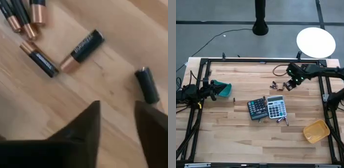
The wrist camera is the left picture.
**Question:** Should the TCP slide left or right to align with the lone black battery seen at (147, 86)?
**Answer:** Right

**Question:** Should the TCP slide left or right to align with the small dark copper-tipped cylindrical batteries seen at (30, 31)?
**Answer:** Left

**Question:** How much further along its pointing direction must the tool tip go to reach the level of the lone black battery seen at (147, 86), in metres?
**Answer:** ~0.04 m

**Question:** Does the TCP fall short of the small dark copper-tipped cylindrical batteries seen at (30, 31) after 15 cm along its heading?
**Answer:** Nope

